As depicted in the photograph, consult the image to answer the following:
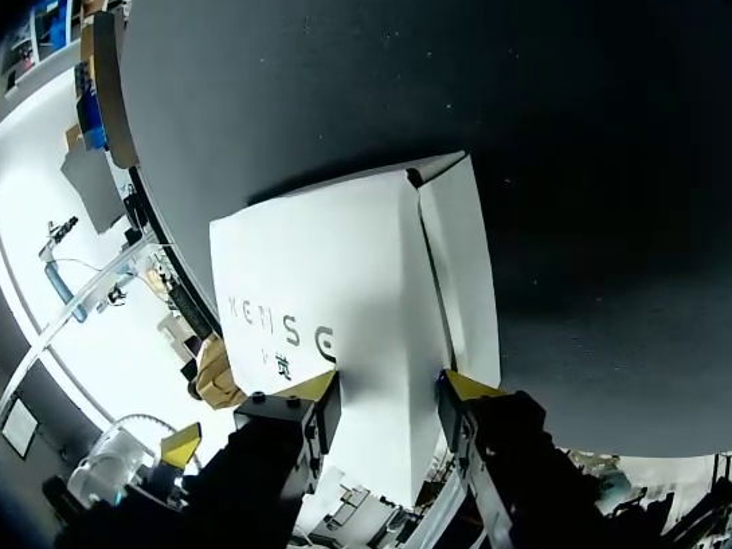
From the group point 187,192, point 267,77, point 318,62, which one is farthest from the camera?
point 187,192

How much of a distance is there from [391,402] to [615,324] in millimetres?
105

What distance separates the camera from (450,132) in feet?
0.31

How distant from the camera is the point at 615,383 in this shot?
0.325 feet

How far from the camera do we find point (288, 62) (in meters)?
0.12

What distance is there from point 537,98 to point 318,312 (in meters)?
0.12

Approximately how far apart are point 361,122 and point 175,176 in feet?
1.21

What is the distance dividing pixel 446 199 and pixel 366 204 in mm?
26

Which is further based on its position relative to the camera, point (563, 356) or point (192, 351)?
point (192, 351)

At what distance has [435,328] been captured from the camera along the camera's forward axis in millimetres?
98

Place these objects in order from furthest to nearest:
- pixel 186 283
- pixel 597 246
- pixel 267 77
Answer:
1. pixel 186 283
2. pixel 267 77
3. pixel 597 246

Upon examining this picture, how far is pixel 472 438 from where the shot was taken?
0.07 meters

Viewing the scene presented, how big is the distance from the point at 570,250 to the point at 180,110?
0.35m

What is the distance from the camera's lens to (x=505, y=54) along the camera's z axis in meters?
0.06

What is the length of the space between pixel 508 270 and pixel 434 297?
1.69 inches

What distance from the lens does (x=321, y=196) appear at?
102 millimetres

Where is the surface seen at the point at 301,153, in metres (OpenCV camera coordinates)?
(-0.038, -0.069, 0.150)

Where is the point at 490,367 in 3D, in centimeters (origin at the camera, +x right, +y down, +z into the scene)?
(6.6, 5.0, 13.4)

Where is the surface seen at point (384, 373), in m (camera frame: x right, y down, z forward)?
(0.007, 0.037, 0.101)

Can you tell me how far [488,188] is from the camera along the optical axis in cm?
9.8

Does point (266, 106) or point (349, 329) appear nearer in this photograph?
point (349, 329)

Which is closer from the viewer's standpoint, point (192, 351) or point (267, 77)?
point (267, 77)

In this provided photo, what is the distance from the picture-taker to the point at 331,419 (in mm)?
101
